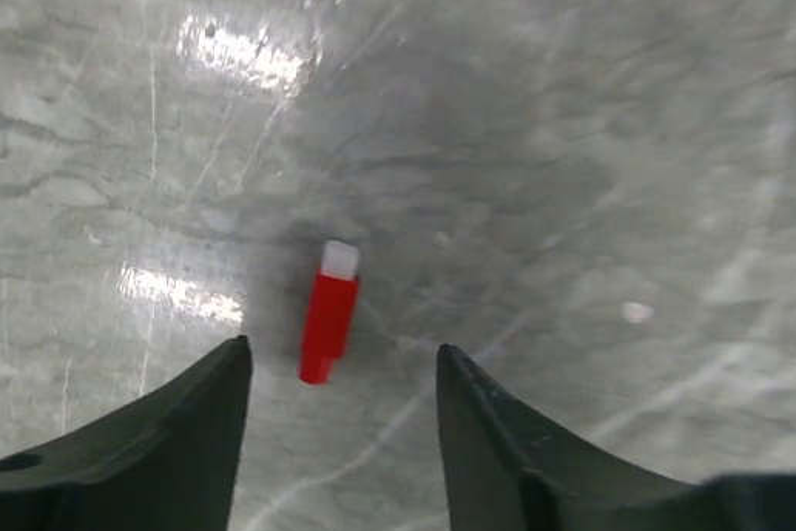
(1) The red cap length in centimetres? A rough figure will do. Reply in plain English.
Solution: Estimated 4 cm.
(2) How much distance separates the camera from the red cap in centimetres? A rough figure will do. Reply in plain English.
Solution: 17 cm or so.
